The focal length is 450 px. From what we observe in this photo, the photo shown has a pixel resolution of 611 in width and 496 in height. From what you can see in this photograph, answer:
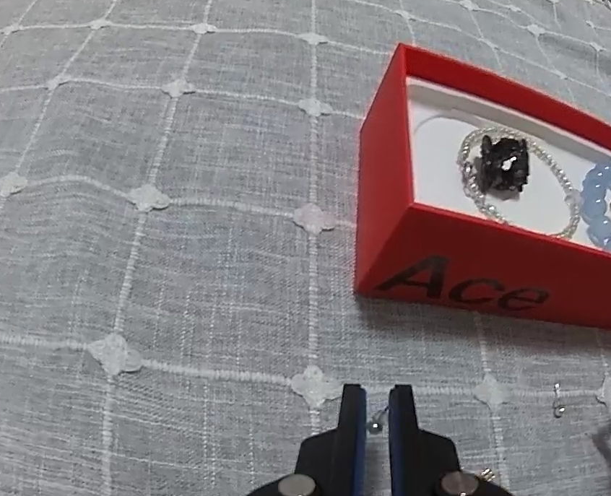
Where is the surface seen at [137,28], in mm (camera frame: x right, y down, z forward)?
(-110, -139, 243)

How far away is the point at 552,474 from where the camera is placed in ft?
0.466

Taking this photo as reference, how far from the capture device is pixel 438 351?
0.165 m

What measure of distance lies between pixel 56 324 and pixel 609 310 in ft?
0.760

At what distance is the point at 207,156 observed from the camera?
19.6 centimetres

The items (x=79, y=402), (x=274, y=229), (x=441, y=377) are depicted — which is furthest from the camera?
(x=274, y=229)

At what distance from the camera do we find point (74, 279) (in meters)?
0.154

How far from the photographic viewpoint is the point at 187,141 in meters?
0.199

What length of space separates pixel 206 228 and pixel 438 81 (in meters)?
0.119

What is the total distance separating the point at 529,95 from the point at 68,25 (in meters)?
0.280

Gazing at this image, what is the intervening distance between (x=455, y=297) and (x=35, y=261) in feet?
0.556

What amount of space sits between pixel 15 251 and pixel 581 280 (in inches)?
8.96

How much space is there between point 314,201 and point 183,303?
0.071 metres

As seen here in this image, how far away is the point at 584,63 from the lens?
1.143 feet

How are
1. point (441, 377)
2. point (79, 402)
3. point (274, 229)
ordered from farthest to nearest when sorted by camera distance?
1. point (274, 229)
2. point (441, 377)
3. point (79, 402)

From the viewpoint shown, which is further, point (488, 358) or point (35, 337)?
point (488, 358)

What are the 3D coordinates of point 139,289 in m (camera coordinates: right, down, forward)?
(-0.062, 0.014, 0.157)

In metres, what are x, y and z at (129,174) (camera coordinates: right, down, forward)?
(-0.078, -0.033, 0.184)

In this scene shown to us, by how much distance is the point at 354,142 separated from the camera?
216 millimetres

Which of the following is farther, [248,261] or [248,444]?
[248,261]

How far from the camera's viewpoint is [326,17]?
0.913ft

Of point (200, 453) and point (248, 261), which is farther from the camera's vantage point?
point (248, 261)

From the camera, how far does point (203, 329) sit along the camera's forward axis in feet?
0.508
